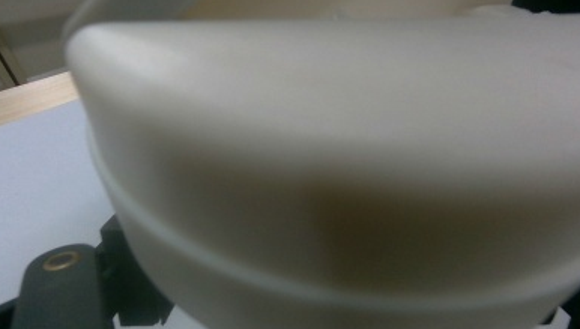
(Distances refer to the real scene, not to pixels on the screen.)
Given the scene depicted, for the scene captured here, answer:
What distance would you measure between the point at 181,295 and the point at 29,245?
135 mm

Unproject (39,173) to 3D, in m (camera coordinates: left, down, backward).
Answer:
(0.139, 0.005, -0.179)

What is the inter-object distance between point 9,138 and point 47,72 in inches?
48.43

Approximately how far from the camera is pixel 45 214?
0.159 metres

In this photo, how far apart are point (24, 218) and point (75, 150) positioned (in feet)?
0.168

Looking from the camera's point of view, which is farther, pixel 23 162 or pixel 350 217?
pixel 23 162

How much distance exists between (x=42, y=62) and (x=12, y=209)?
128.1 cm

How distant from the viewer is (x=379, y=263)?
4.5 cm

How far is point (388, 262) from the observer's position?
0.148 ft

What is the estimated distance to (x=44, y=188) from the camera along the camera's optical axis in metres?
0.171

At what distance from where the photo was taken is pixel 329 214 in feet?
0.149

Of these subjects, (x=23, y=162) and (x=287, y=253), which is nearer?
(x=287, y=253)

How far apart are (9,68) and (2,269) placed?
129.4 centimetres

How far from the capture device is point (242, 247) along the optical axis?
48 mm

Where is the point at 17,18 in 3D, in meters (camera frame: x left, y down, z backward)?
(0.873, -0.467, -1.034)

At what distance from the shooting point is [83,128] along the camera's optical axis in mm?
212

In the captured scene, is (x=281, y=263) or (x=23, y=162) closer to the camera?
(x=281, y=263)

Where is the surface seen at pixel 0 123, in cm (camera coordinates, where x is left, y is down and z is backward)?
(22.4, -3.2, -25.1)

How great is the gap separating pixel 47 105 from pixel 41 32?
1.119 metres

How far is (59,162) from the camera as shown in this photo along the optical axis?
18.6 cm

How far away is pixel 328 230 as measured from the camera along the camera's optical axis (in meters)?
0.045
